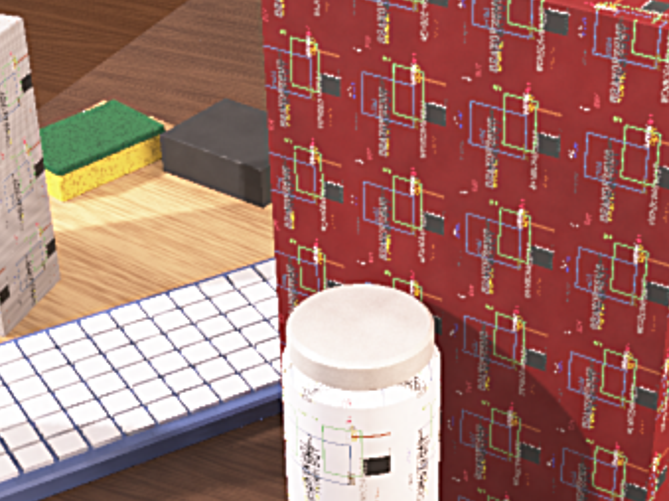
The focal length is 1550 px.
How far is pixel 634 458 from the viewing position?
0.658 meters

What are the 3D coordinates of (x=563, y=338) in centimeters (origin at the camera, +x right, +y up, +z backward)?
(9.7, -3.7, -65.0)

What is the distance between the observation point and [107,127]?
1096 millimetres

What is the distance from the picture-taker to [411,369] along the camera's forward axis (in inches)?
25.42

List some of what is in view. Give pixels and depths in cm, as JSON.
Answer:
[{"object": "sponge", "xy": [97, 148], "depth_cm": 106.8}, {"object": "box", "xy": [516, 214], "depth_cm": 63.5}, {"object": "keyboard", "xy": [10, 423], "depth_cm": 82.4}]

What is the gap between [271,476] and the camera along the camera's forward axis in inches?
31.86

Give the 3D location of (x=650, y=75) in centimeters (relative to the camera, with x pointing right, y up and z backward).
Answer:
(11.6, 6.4, -57.0)

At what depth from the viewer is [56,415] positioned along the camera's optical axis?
829mm

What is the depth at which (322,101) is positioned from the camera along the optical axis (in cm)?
66.8

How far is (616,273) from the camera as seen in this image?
0.619 metres

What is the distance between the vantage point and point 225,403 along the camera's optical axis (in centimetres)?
83.9
